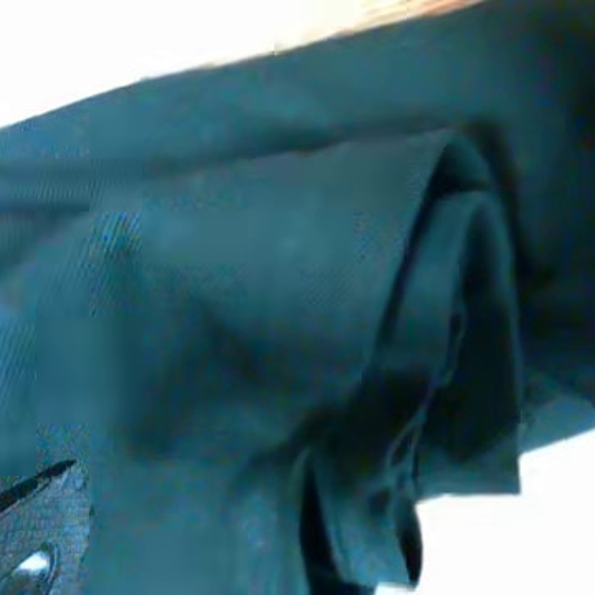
Please report the left/right offset of the dark folds at column 319, row 314 from the gripper.
=> Left 0.7 centimeters.
How far must you still advance to be level with the dark folds at column 319, row 314?
=> 3.6 centimeters.
